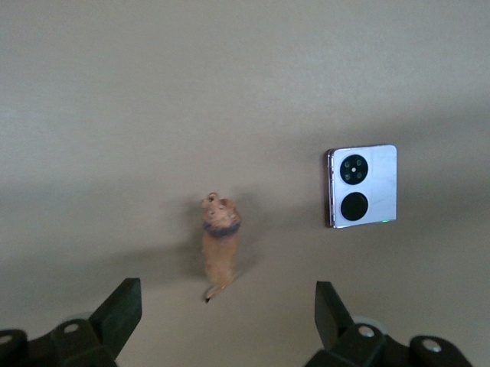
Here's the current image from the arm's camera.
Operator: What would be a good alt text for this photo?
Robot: A small animal figurine and a folded phone-like device lie in front of a black two-fingered gripper.
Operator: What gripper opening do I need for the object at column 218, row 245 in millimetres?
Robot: 32 millimetres
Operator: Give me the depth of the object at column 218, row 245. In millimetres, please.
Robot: 260 millimetres
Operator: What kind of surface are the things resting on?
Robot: They are on a plain, smooth, greyish-beige surface.
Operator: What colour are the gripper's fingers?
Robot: The gripper's fingers are black.
